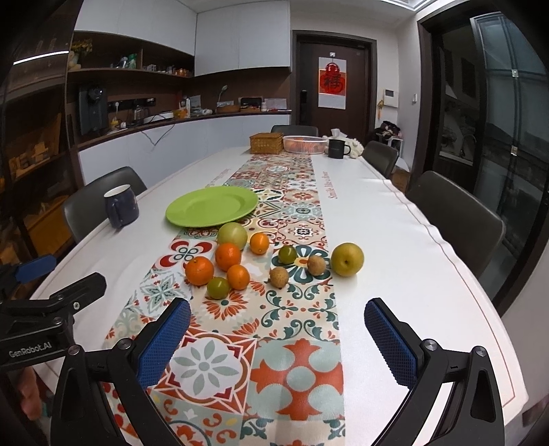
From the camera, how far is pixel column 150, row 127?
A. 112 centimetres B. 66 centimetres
A
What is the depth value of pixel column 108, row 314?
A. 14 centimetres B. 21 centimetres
B
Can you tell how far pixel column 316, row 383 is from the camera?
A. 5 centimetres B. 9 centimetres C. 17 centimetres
C
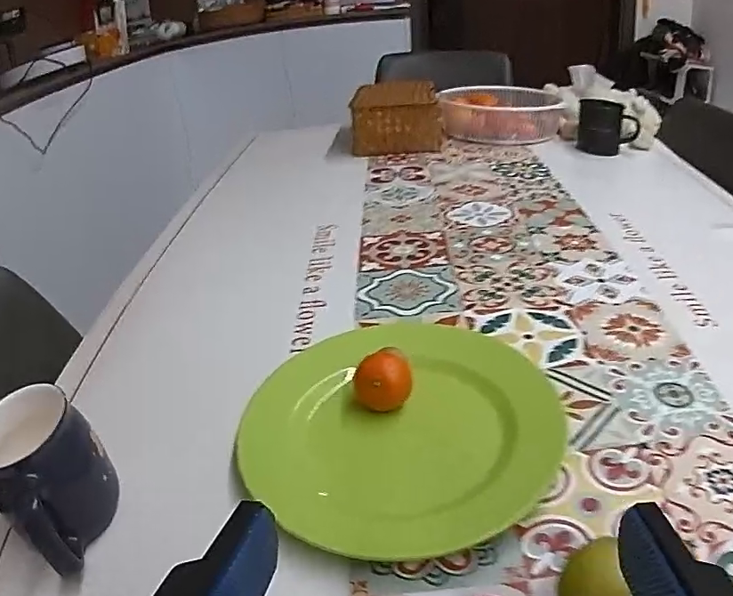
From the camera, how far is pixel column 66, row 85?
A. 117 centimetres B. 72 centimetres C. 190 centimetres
A
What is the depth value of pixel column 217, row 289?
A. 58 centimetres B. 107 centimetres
A
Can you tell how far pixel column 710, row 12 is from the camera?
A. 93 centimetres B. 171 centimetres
B
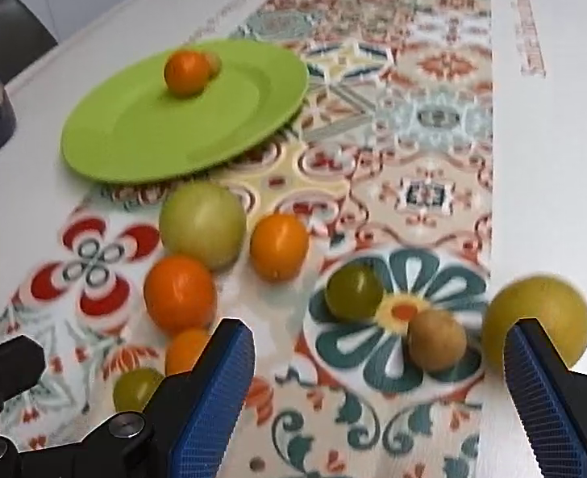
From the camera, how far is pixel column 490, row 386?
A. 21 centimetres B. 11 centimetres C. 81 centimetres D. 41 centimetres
A
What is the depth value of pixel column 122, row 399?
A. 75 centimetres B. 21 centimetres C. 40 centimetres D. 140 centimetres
B
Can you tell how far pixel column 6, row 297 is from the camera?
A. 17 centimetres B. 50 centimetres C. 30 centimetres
C
